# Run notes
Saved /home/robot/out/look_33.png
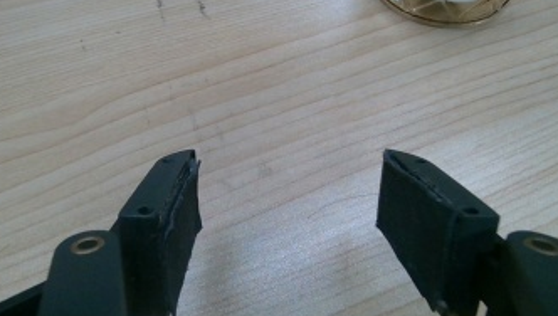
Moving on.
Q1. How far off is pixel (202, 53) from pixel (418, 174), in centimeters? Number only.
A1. 12.4

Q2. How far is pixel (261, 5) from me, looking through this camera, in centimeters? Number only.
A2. 19.1

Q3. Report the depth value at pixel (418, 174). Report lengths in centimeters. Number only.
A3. 8.8

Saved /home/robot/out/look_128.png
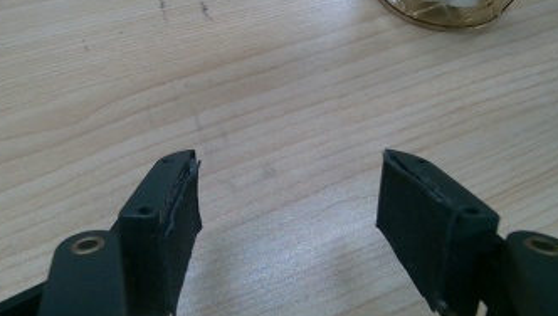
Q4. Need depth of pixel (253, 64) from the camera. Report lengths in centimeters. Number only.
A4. 17.3

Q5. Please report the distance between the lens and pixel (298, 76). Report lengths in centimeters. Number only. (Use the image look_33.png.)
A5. 16.8

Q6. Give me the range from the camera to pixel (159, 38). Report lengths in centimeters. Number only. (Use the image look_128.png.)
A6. 18.0

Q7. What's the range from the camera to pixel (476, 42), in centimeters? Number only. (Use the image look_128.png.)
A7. 18.3

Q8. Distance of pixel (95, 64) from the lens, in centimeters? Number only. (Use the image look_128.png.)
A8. 17.1

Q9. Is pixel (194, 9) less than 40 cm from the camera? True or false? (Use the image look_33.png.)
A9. True.

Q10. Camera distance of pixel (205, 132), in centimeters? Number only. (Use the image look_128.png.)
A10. 15.4

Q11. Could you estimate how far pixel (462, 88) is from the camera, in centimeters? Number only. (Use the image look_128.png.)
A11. 16.9

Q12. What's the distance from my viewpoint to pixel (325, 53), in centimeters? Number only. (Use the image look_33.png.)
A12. 17.6

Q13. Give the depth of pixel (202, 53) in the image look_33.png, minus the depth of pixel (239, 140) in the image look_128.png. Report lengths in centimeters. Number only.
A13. 2.3

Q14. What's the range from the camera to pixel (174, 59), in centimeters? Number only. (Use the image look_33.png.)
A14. 17.3

